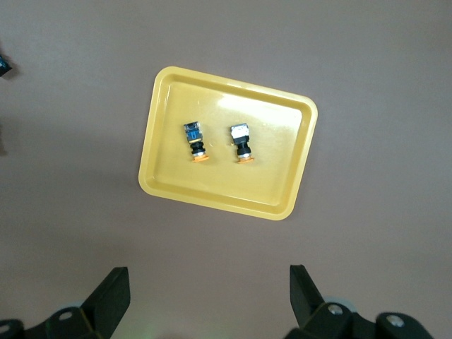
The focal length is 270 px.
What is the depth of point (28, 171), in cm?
59.1
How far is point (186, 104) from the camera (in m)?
0.570
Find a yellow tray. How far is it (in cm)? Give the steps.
Location: (259, 188)
Opposite edges: (147, 127), (305, 161)
Size in the image = sqrt((305 - 147)^2 + (161 - 127)^2) = 162 px
Physical size ≈ 33.0 cm
Depth = focal length * physical size / size in the image = 270 * 33.0 / 162 = 55.0 cm
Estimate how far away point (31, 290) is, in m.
0.635
